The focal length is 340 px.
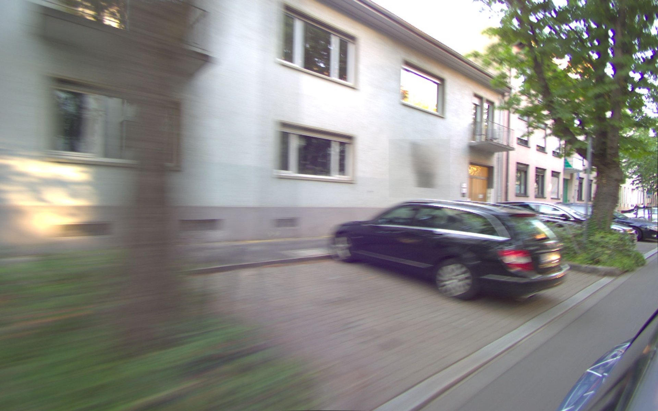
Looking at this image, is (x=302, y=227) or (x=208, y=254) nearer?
(x=208, y=254)

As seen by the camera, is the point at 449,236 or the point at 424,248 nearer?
the point at 449,236

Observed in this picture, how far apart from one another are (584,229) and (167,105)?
1092 cm

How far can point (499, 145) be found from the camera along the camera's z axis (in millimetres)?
16774

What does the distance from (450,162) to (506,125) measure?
13.6 feet

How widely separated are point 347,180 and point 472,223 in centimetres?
629

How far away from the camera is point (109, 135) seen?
12505 mm

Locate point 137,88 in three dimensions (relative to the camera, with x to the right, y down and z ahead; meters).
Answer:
(-1.03, -0.60, 1.88)

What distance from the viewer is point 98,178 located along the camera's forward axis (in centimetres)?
683

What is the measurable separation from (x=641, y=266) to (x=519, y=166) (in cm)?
1342

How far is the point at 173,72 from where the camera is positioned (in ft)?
6.51

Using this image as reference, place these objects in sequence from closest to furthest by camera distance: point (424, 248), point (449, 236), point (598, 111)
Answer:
point (449, 236) → point (424, 248) → point (598, 111)

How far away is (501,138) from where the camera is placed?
54.6ft

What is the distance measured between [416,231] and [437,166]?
1034cm

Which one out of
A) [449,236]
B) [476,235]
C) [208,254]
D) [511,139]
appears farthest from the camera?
[511,139]

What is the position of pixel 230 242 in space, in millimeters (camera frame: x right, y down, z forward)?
(-2340, 971, 8455)

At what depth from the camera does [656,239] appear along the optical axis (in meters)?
14.9

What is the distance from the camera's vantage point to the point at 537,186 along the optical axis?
22.0 meters

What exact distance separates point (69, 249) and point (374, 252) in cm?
584

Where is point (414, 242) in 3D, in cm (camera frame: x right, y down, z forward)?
(152, 67, 576)

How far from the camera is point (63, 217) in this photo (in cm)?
643

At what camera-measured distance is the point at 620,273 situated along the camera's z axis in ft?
24.0

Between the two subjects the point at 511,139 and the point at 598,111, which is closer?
the point at 598,111
